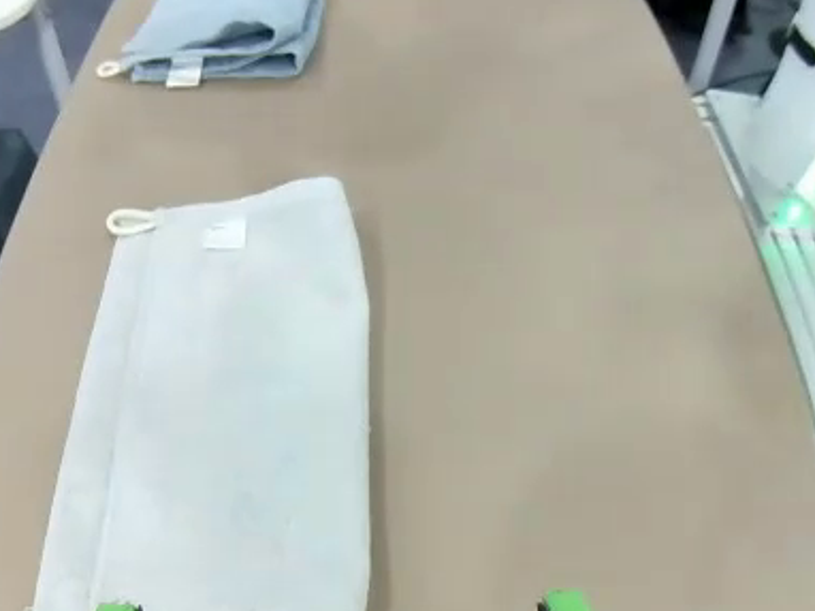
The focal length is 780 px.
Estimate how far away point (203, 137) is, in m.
0.62
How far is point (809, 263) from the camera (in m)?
0.72
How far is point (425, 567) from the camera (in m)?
0.43
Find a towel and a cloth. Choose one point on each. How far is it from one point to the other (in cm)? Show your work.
Towel: at (242, 24), depth ≈ 64.1 cm
Cloth: at (208, 507), depth ≈ 44.8 cm
Difference across the image ≈ 40.9 cm
Depth difference = 64.1 − 44.8 = 19.3 cm
Distance = √(difference across the image² + depth difference²) = √(40.9² + 19.3²) = 45.2 cm
